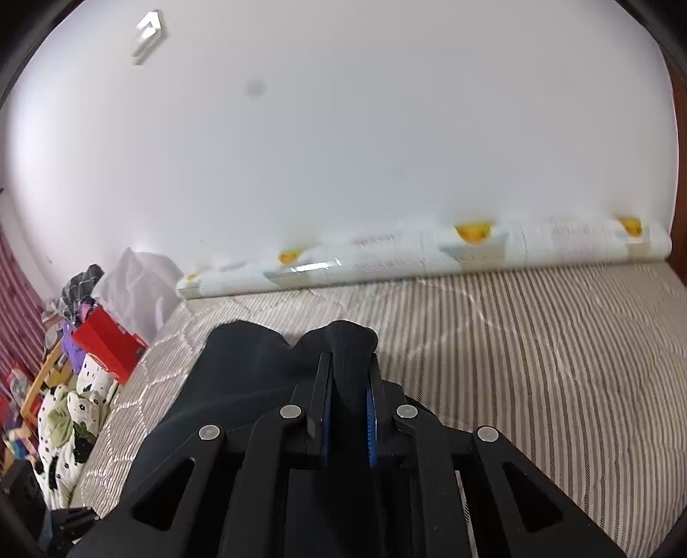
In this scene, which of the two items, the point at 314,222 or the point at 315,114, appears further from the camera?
the point at 314,222

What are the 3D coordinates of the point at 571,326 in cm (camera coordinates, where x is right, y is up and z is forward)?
(17.9, -2.7, 16.6)

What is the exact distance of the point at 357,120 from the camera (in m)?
0.208

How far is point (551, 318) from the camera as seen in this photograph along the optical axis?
0.588ft

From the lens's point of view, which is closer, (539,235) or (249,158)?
(539,235)

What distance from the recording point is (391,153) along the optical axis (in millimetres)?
222

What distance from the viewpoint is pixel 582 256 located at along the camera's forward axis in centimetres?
19.2

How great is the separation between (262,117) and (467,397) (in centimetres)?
31.6

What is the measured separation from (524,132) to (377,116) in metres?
0.135

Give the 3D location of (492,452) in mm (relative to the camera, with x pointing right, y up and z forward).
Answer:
(38, -44, 57)

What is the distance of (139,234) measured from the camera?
0.397 meters

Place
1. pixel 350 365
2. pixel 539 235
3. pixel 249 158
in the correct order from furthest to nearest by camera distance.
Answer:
pixel 249 158 > pixel 539 235 > pixel 350 365

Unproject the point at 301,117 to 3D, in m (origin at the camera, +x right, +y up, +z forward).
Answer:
(-0.053, 0.174, 0.217)

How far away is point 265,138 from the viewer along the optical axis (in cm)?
23.9

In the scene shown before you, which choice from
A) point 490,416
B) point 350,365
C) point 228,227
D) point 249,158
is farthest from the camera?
point 228,227

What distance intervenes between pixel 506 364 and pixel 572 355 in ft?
0.192

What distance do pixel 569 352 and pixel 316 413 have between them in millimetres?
193

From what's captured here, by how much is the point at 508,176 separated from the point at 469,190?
0.141 ft

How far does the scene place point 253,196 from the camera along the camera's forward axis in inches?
11.52

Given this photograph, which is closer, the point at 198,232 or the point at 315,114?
the point at 315,114

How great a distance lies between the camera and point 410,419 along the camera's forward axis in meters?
0.073

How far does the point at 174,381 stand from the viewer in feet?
0.728

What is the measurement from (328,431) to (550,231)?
25.5 centimetres
